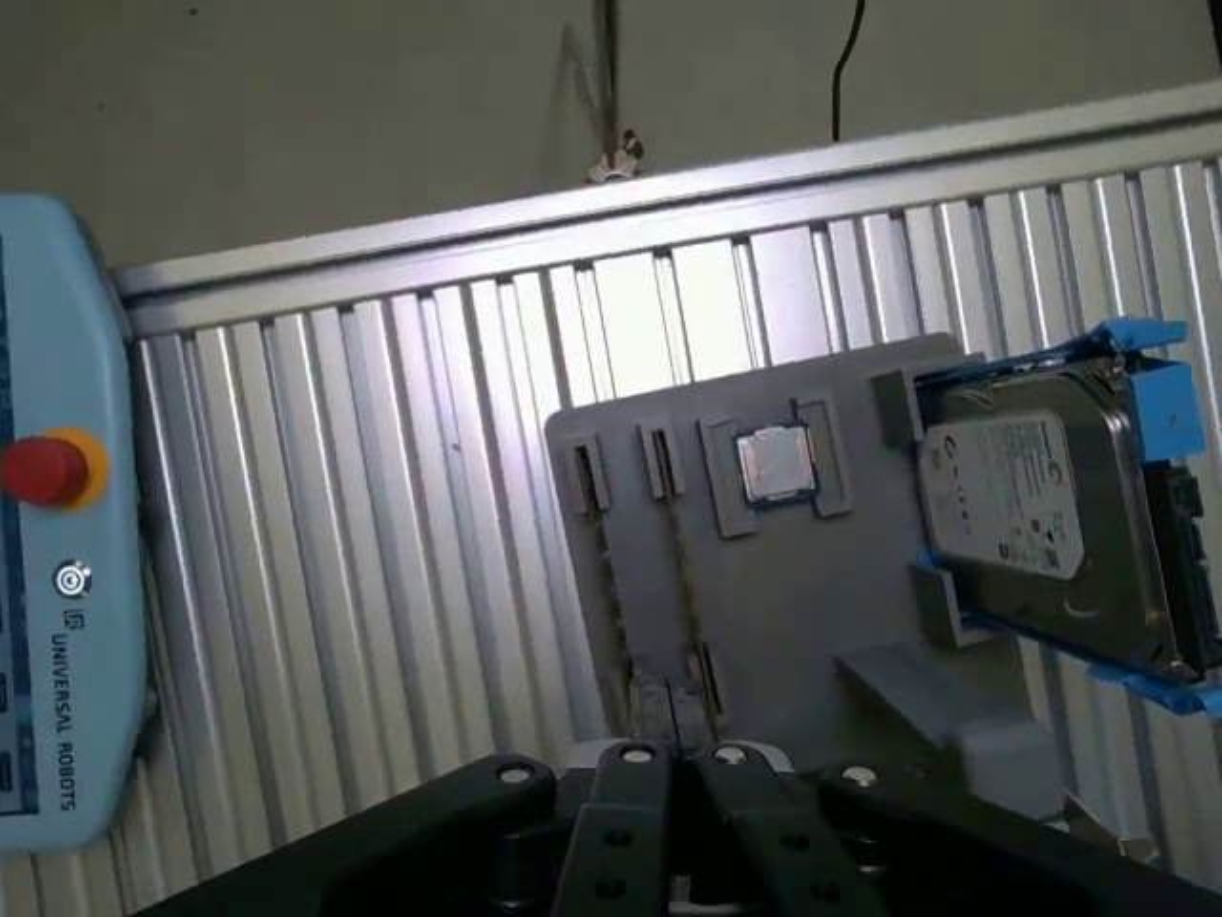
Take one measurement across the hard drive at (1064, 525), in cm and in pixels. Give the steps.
Actual size ≈ 10.1 cm
Edge pixels: (1041, 366), (1083, 653)
Size in the image = √((1083 - 1041)² + (653 - 366)²) = 290 px
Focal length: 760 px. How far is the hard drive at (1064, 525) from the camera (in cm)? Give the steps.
Depth = focal length · actual size / size in the image = 760 · 10.1 / 290 = 26.5 cm
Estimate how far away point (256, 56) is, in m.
1.163
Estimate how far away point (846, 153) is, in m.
0.370
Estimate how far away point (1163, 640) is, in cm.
22.2
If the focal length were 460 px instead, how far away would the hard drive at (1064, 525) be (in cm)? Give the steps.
Depth = focal length · actual size / size in the image = 460 · 10.1 / 290 = 16.0 cm
